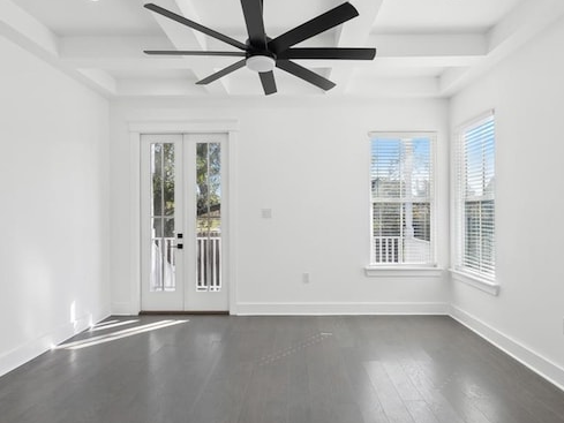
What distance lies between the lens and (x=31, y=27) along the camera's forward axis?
10.3ft

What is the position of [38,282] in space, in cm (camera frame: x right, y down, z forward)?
(-213, 62, 355)

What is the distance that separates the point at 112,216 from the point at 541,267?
4435 millimetres

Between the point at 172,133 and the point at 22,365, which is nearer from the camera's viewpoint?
the point at 22,365

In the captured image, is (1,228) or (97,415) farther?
(1,228)

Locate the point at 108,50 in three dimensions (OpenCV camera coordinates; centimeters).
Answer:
(-150, -141, 348)

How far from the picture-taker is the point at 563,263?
2.74 m

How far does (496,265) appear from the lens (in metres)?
3.63

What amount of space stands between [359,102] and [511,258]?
2.39 m

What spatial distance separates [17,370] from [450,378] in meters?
3.31

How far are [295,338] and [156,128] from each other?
9.51ft

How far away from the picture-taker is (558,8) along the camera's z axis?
2574 millimetres

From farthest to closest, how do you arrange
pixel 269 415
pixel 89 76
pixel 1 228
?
pixel 89 76
pixel 1 228
pixel 269 415

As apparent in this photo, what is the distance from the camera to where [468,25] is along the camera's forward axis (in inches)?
126

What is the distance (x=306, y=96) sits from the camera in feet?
14.9

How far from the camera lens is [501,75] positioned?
137 inches

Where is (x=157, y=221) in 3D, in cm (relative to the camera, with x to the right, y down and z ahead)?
(-151, 12, 486)

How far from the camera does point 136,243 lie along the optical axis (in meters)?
4.80

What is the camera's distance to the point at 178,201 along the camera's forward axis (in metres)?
4.83

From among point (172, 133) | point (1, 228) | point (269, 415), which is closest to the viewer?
point (269, 415)

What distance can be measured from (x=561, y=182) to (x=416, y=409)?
1.86 metres

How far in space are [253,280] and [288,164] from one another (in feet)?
4.76
